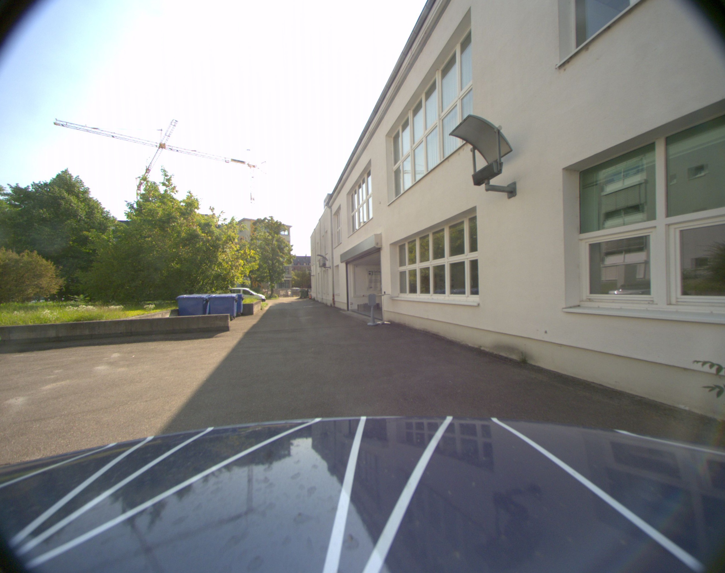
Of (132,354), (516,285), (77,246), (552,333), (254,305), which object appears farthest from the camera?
(77,246)

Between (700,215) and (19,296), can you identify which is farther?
(19,296)

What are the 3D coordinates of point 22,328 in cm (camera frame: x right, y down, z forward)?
(-991, 113, 738)

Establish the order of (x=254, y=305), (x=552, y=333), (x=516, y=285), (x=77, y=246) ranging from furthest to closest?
(x=77, y=246), (x=254, y=305), (x=516, y=285), (x=552, y=333)

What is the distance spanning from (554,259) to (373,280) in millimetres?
13684

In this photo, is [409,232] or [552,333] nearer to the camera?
[552,333]

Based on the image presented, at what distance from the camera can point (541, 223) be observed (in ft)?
13.4

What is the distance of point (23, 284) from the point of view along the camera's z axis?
13565mm

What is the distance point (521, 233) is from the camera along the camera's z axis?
4384 mm

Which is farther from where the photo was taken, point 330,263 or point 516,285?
point 330,263

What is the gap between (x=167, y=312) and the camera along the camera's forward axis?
12284 mm

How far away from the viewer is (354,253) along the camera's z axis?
13.4 m

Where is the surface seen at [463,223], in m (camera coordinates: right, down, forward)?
(2.48, -1.64, 6.33)

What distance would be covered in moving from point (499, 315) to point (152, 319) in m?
12.0

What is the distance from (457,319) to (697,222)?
3.96 m

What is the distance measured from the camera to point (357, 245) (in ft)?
46.2

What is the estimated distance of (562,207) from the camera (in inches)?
147

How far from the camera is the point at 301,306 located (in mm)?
24162

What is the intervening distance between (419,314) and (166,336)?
26.3ft

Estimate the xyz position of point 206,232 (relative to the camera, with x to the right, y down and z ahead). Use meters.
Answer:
(-9.79, -3.53, 15.86)

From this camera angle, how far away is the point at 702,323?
2730mm

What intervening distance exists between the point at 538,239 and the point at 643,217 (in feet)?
11.0

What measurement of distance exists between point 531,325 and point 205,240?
18.1 meters
